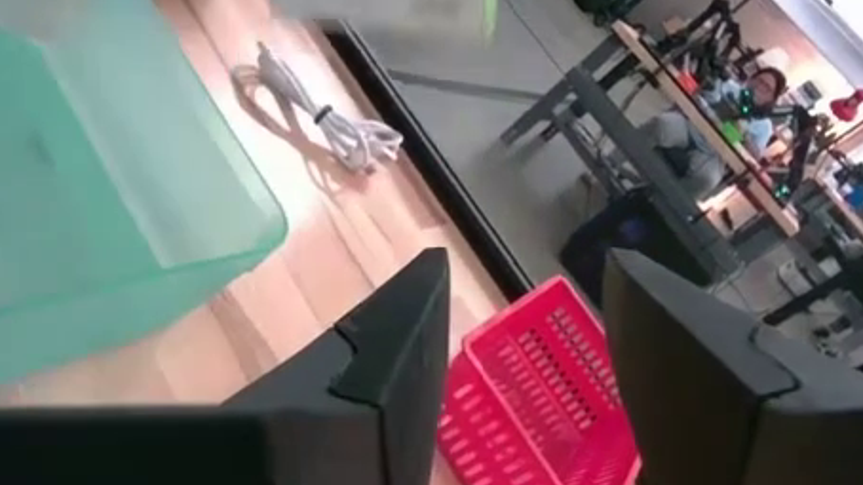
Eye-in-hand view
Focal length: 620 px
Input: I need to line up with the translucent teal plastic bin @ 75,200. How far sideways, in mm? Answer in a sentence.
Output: The TCP must translate sideways to align with the translucent teal plastic bin @ 75,200, by 184 mm to the left.
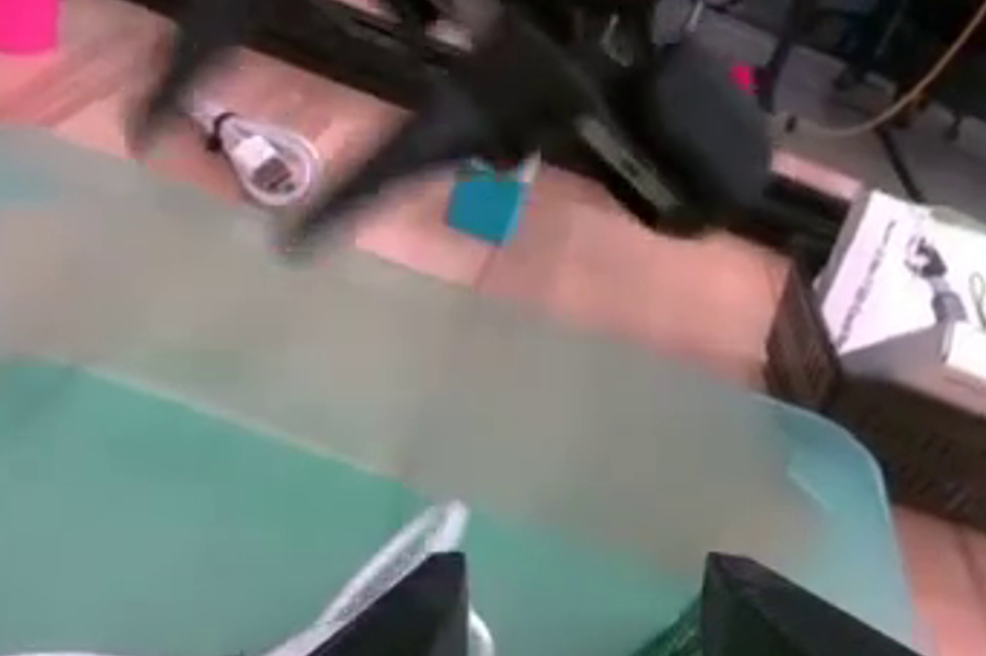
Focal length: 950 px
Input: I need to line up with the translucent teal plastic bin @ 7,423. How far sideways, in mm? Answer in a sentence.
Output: The TCP must translate sideways to align with the translucent teal plastic bin @ 7,423, by 149 mm to the left.
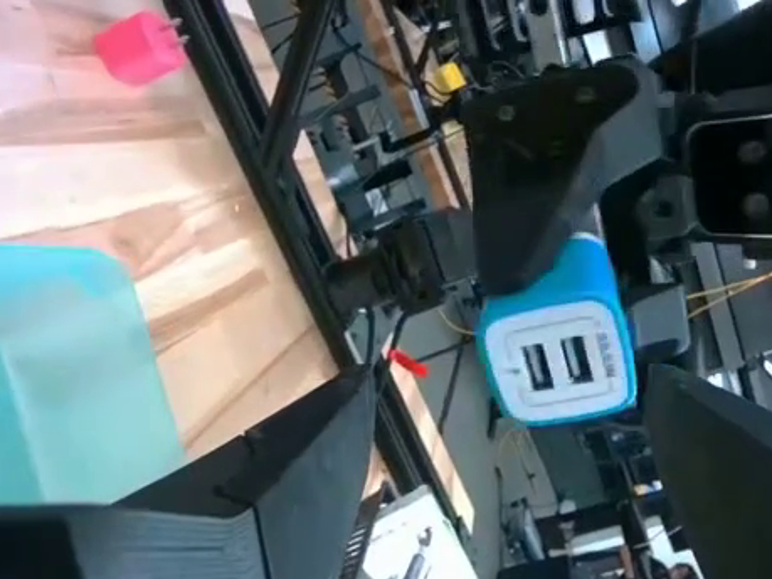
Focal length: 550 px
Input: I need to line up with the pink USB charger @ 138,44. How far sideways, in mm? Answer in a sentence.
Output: The TCP must translate sideways to align with the pink USB charger @ 138,44, by 231 mm to the left.
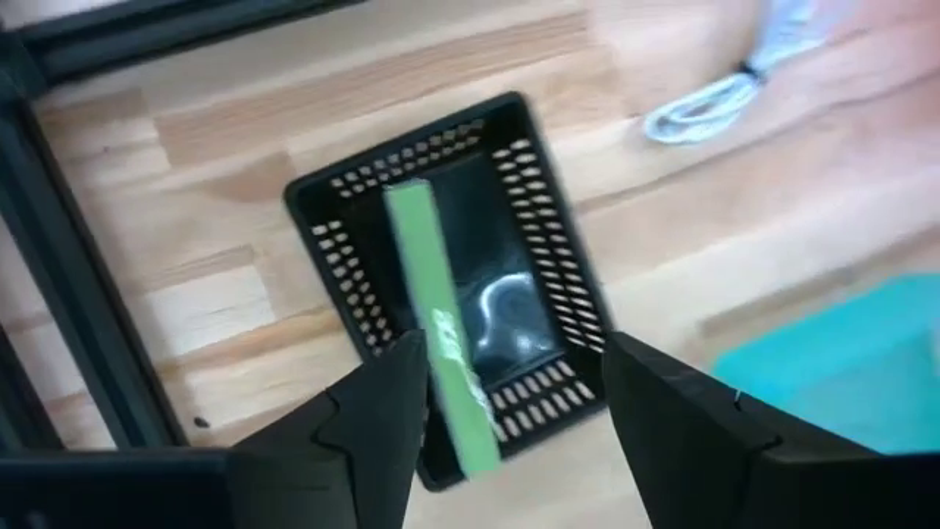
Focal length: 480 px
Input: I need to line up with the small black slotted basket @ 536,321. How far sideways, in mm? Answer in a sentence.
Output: The TCP must translate sideways to align with the small black slotted basket @ 536,321, by 25 mm to the right.
